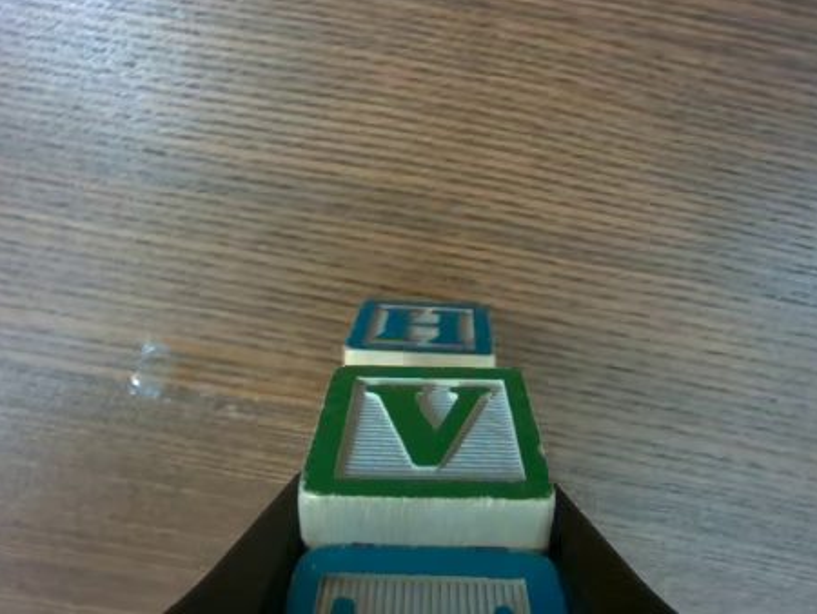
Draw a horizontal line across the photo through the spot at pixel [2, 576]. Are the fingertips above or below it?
above
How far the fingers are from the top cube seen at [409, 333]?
approx 32 millimetres
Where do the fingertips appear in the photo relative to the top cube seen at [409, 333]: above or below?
below
